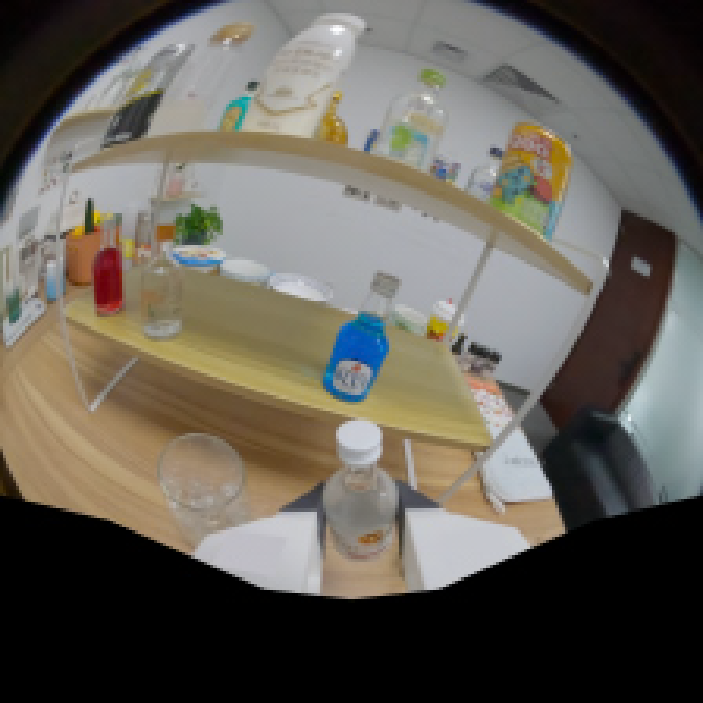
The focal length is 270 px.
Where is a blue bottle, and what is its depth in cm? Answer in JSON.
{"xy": [359, 353], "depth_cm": 19.2}
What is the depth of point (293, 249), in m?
1.882
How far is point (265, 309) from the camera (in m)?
0.302
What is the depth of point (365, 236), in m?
1.827
